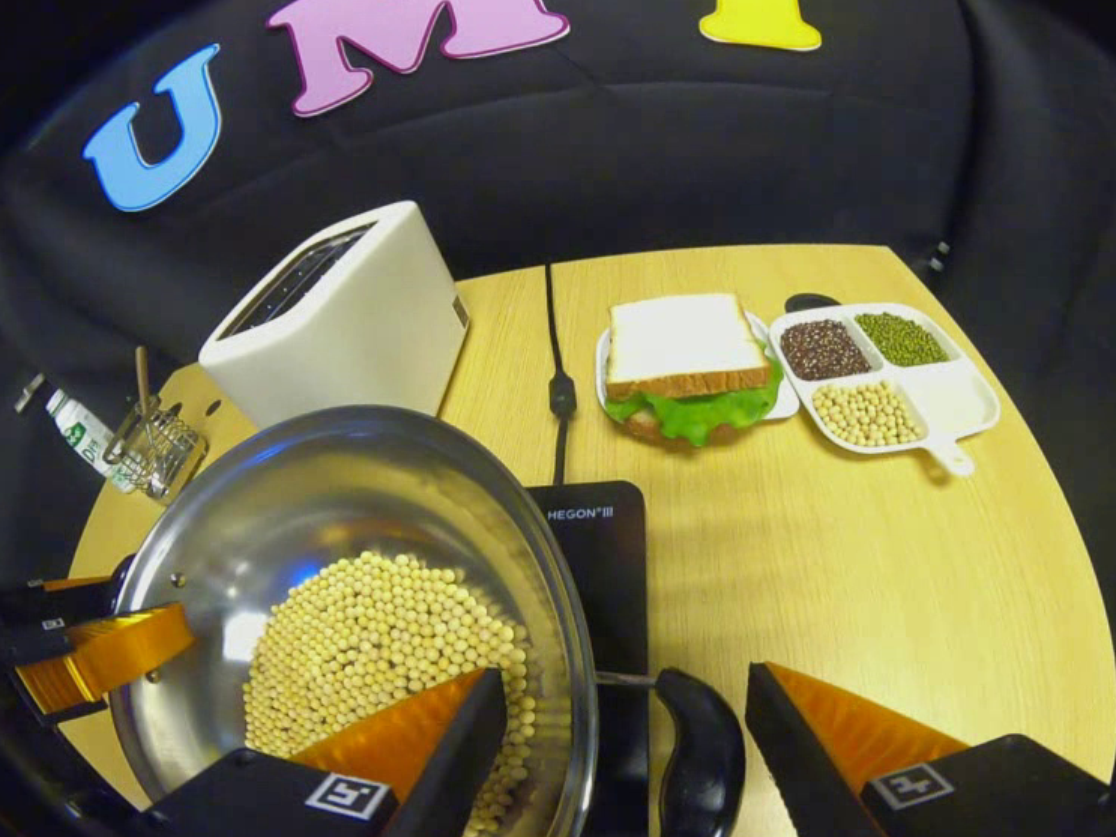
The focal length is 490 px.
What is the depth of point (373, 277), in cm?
28.0
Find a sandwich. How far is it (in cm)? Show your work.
Position in the image: (694, 376)
Edge pixels: (606, 369), (780, 369)
Size in the image = 780 - 606 = 174 px
True size ~ 11.2 cm
Depth = focal length * true size / size in the image = 490 * 11.2 / 174 = 31.5 cm
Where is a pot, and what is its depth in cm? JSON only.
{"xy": [353, 481], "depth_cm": 21.2}
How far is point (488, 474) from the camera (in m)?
0.163
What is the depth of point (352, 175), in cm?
47.2
